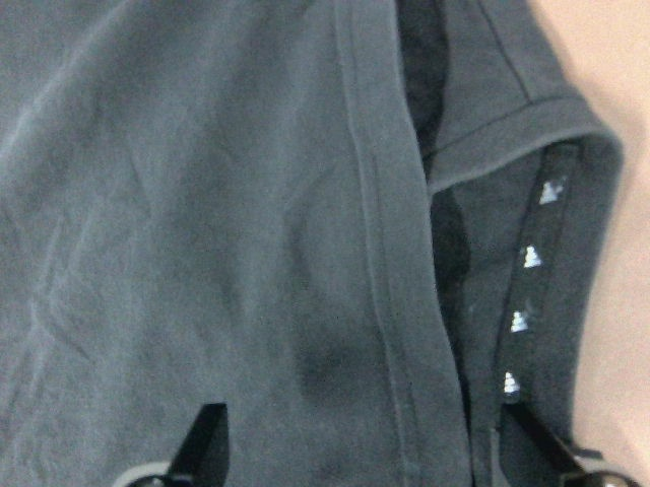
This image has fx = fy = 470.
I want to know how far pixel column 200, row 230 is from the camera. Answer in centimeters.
18.9 cm.
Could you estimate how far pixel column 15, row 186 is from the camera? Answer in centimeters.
20.4 cm.
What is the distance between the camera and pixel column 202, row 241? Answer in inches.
7.4 in.
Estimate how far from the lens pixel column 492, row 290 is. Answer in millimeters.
157 mm.
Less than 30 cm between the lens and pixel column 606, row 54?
Yep.
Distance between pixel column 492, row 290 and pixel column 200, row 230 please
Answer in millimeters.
113 mm.
